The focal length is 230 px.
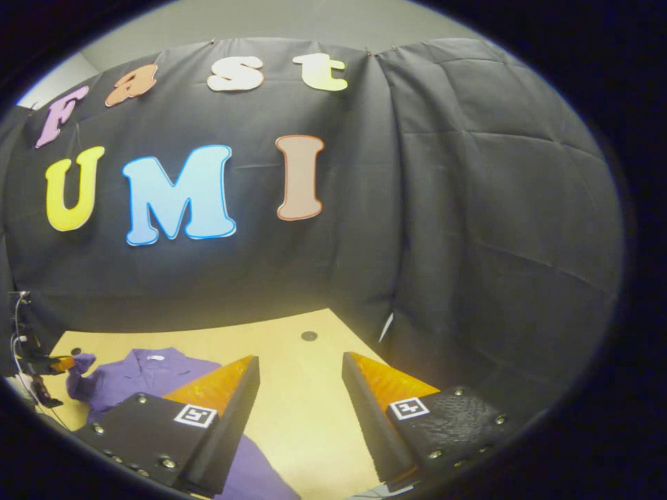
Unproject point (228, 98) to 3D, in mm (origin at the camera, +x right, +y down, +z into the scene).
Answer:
(-320, -599, 526)

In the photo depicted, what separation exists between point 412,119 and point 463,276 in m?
0.702

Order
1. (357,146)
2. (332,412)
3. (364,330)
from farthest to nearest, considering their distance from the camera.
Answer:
(364,330), (357,146), (332,412)

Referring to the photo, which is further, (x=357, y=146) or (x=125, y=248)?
(x=357, y=146)

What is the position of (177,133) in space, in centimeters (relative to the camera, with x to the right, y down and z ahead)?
(-46.8, -43.5, 48.4)

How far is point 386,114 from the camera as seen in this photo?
2.551 ft

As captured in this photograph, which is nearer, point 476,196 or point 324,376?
point 324,376

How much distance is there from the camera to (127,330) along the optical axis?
1.644ft

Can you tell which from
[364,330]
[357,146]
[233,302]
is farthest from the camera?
[364,330]

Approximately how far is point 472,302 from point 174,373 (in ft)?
3.051

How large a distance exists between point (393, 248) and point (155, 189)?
2.902ft

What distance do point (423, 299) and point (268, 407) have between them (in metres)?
0.653

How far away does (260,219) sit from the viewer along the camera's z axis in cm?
68.5

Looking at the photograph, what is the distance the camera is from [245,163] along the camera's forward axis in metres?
0.610

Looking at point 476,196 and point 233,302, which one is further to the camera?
point 233,302

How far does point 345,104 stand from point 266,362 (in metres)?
1.112

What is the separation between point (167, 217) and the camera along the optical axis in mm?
523

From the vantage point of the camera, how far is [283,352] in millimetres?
604

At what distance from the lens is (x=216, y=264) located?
0.637 meters

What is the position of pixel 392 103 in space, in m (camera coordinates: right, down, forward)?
(0.304, -0.739, 0.771)

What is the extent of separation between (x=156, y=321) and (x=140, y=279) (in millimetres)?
191

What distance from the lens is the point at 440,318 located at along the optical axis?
71.2 centimetres

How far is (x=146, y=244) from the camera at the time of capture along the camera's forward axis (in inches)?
19.96
